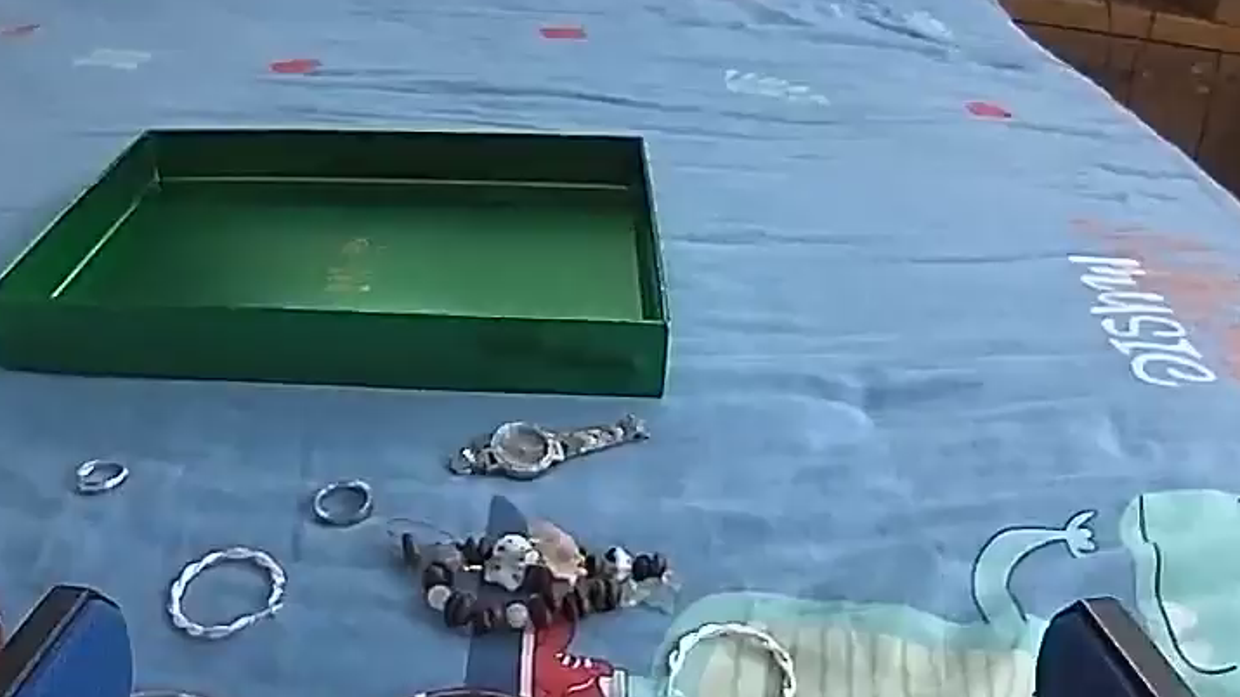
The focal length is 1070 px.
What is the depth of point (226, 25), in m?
0.956
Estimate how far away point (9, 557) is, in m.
0.334
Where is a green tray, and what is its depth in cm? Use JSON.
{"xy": [276, 255], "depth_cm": 53.0}
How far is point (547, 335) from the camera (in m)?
0.419
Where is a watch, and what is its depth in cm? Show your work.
Pixel: (517, 451)
Endpoints: (451, 454), (617, 444)
Apparent size = √((617 - 451)² + (454 - 444)²) = 166 px
True size ≈ 6.3 cm
Depth = focal length × true size / apparent size = 1070 × 6.3 / 166 = 40.6 cm
